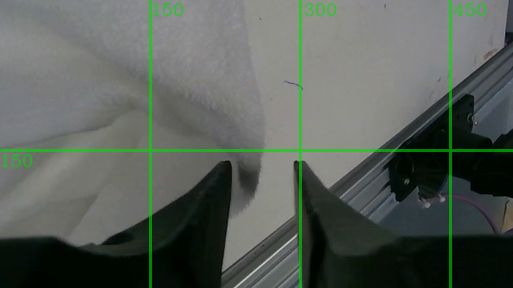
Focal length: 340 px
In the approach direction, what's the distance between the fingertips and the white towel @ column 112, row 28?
About 7.6 cm.
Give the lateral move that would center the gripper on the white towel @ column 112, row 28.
Left: 8.5 cm.
